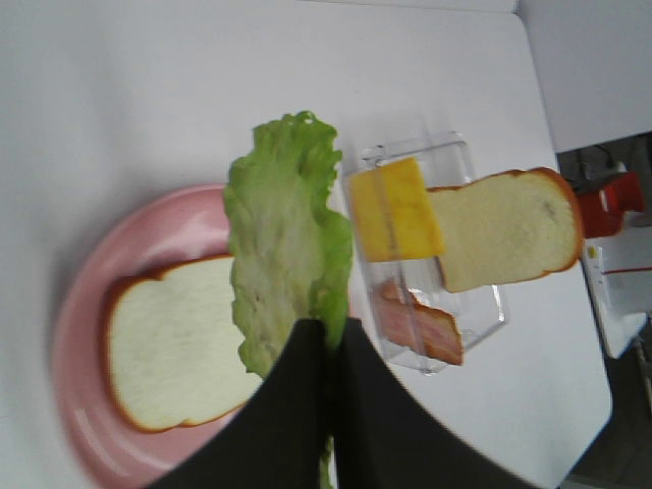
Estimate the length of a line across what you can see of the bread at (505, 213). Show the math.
Physical size ~ 9.9 cm
Edges: (498, 174), (517, 281)
Size in the image = sqrt((517 - 498)**2 + (281 - 174)**2) = 109 px
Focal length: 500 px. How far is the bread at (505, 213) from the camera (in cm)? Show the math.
Depth = focal length * physical size / size in the image = 500 * 9.9 / 109 = 45.4 cm
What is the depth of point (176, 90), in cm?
36.0
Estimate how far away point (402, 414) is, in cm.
7.8
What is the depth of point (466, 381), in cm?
52.4
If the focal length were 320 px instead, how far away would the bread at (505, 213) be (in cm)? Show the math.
Depth = focal length * physical size / size in the image = 320 * 9.9 / 109 = 29.1 cm
